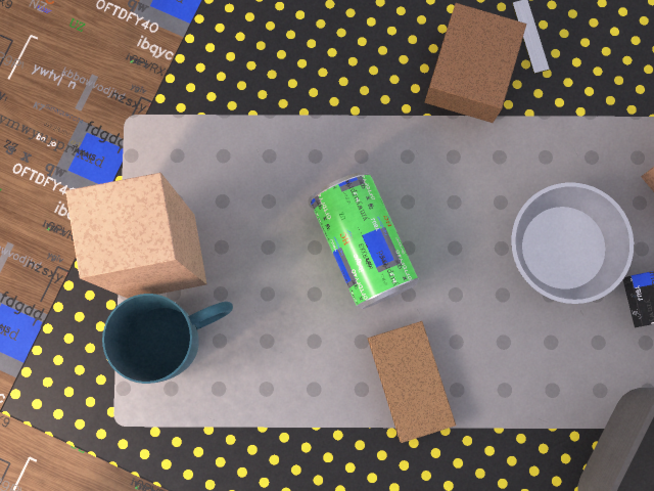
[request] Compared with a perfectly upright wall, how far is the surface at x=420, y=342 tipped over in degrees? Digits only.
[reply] 90
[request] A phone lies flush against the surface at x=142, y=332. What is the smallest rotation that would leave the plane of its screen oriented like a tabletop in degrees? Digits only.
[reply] 0
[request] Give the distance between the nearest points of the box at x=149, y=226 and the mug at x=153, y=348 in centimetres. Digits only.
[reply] 0.8
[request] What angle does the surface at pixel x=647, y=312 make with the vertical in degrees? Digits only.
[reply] 90
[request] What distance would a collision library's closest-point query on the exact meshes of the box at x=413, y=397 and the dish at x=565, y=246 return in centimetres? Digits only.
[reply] 10.6
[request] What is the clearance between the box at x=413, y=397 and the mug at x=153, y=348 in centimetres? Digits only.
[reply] 13.6
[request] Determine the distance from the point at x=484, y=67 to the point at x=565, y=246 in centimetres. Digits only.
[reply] 19.8
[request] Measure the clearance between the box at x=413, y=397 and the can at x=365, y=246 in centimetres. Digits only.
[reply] 2.8
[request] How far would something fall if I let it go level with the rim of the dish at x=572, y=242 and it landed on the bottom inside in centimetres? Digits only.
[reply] 3.5
